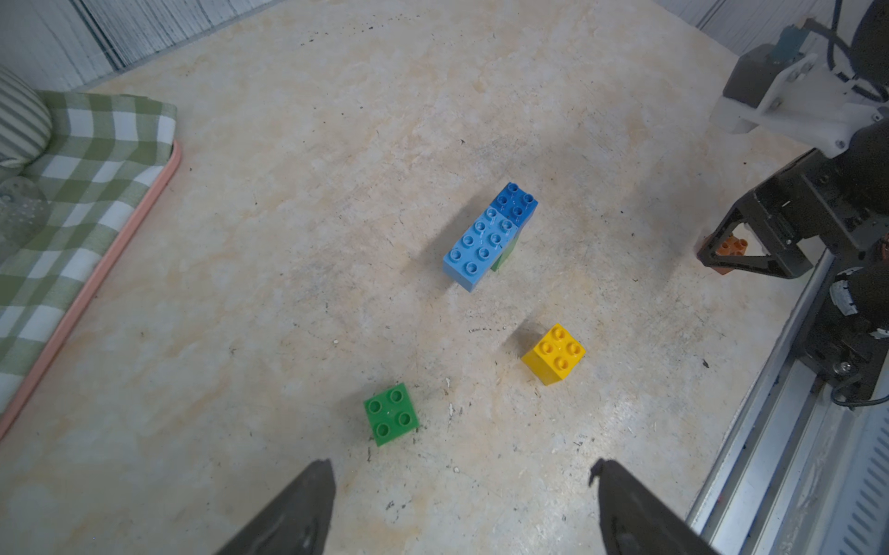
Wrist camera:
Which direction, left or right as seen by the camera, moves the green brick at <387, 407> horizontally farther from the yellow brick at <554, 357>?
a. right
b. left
b
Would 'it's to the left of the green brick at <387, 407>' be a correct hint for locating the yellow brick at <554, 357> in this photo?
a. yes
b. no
b
